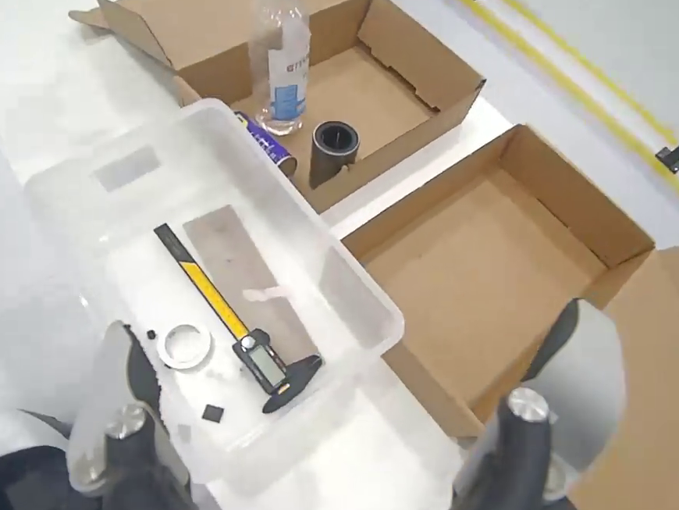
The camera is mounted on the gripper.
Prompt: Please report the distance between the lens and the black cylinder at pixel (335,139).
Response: About 41.4 cm.

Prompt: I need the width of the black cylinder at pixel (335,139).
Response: About 4.6 cm.

